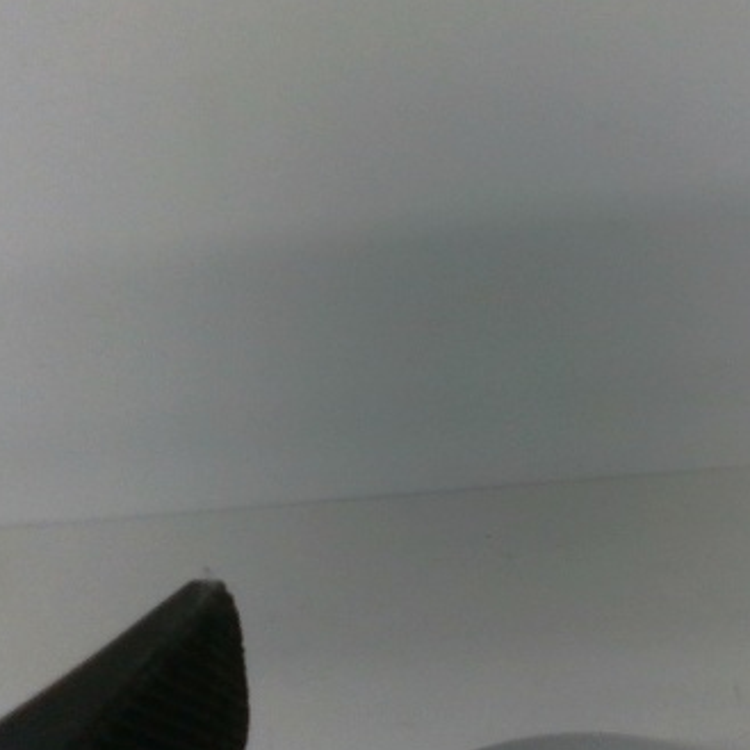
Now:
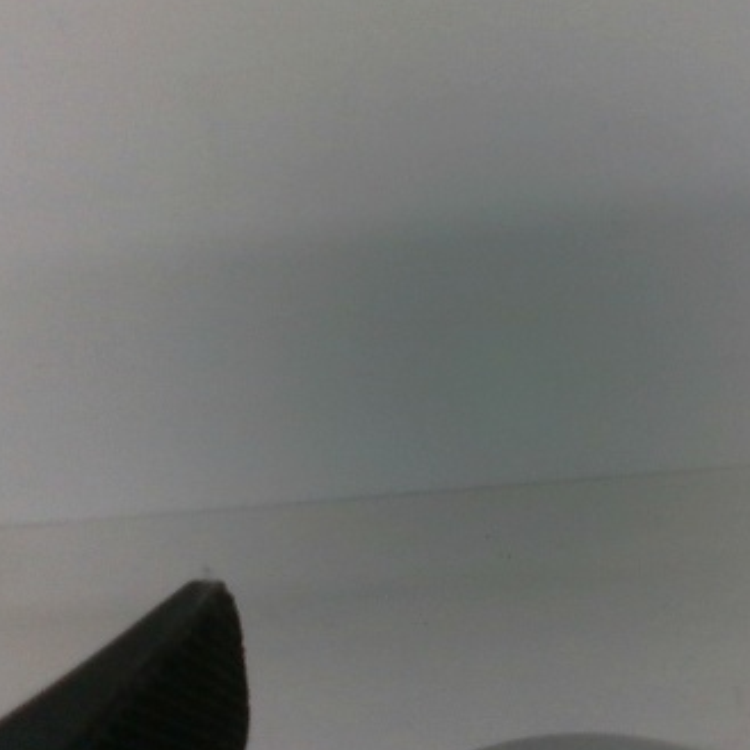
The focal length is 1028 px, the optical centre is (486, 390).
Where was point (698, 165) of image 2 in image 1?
[698, 165]
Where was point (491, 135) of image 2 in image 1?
[491, 135]
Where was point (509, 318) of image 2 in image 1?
[509, 317]
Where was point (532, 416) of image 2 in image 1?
[532, 415]
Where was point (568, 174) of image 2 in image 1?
[568, 174]
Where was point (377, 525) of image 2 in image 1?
[377, 525]
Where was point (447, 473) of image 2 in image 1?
[448, 472]
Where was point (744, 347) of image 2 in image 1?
[744, 347]
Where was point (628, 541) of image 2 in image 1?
[628, 541]
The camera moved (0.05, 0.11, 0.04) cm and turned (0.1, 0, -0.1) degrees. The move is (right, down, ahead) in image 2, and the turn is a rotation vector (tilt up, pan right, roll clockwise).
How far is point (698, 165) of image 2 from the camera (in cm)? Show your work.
Same point in image 1: (698, 165)
Lens distortion: small
With the camera's turn undone = (698, 165) rotated by (-0.1, 0, 0.1) degrees = (698, 167)
Shift in y = 167 - 165 = 2 px, too small to triangulate
Depth by eye ≈ 59.0 cm
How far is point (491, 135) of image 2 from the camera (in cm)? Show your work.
Same point in image 1: (491, 135)
Lens distortion: small
With the camera's turn undone = (491, 135) rotated by (-0.1, 0, 0.1) degrees = (491, 137)
Shift in y = 137 - 135 = 2 px, too small to triangulate
Depth by eye ≈ 59.1 cm
